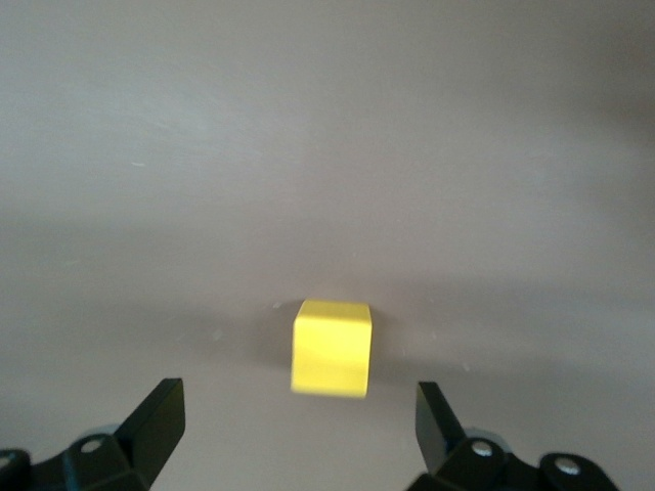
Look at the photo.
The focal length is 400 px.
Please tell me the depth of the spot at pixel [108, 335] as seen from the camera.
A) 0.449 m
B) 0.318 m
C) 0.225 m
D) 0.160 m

B

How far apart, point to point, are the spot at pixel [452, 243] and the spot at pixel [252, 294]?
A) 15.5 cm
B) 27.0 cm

A

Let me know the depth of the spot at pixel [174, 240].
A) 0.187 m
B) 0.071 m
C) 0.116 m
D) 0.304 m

D

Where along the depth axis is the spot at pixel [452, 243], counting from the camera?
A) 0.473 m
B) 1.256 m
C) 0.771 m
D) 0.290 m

D

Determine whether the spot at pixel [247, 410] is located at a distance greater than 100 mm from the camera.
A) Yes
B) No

A

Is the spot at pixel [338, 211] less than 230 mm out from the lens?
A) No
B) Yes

A

